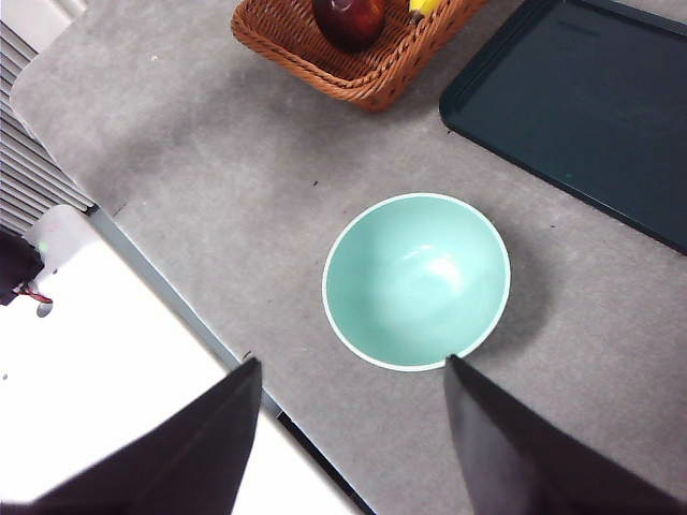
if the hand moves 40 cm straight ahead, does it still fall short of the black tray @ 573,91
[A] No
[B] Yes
A
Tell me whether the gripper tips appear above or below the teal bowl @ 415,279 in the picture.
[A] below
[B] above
A
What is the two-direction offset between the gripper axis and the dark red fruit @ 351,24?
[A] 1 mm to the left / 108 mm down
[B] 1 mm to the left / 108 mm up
B
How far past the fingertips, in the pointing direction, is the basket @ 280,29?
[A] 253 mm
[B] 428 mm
B
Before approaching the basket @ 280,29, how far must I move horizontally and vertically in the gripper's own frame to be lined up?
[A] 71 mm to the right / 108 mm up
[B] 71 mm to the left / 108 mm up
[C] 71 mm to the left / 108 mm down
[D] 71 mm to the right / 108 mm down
B
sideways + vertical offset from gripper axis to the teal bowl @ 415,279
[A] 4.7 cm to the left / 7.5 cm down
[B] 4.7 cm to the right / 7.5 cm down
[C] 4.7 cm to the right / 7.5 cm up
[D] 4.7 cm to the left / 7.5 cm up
B
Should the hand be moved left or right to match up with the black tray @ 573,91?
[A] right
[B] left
A
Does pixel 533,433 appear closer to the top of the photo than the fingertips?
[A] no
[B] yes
A
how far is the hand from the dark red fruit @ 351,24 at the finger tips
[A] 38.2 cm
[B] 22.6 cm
A
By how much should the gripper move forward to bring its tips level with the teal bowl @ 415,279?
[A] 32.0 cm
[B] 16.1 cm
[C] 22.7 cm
C
